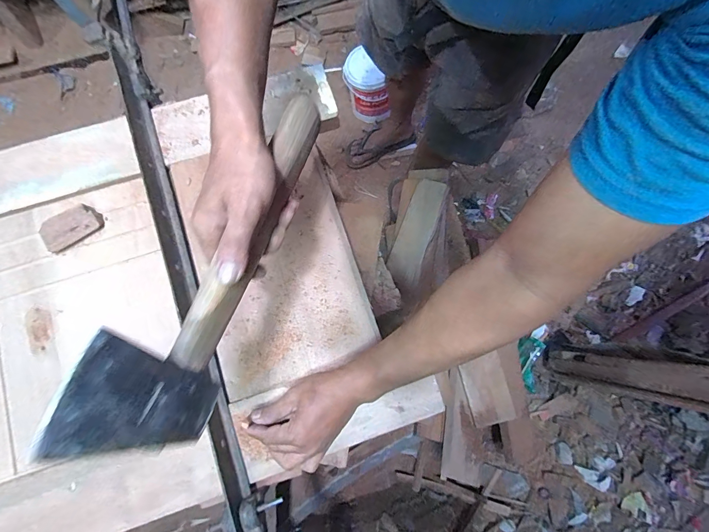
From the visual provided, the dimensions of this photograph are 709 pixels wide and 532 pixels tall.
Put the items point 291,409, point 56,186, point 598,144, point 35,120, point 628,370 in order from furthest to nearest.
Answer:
point 35,120, point 628,370, point 56,186, point 291,409, point 598,144

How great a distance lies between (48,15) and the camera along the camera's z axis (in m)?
1.356

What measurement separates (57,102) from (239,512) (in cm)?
177.9

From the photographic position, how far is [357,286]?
492mm

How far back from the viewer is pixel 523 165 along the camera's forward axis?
4.203 ft

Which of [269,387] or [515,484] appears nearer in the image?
[269,387]

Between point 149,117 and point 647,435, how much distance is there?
5.243 ft

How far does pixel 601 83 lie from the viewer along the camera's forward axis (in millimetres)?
1241

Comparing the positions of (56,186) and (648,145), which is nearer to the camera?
(648,145)

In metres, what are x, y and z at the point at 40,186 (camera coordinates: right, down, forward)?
(-0.461, -0.117, 0.511)

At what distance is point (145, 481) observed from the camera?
43.4 centimetres

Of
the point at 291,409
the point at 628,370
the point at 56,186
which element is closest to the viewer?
the point at 291,409

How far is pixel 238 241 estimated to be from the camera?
27.5 cm

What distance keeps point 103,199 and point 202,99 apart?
0.212 meters

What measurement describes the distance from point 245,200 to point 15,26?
5.934ft

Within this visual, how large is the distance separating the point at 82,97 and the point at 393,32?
146.9 cm

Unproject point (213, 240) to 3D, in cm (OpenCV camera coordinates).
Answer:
(-12.0, -2.1, 29.6)

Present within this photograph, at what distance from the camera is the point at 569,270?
26.5cm

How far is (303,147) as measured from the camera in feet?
1.188

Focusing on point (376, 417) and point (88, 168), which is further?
point (88, 168)

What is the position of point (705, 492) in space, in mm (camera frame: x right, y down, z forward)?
(1140, 735, 1132)

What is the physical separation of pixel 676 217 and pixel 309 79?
51.1 cm

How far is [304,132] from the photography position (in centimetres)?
36.0
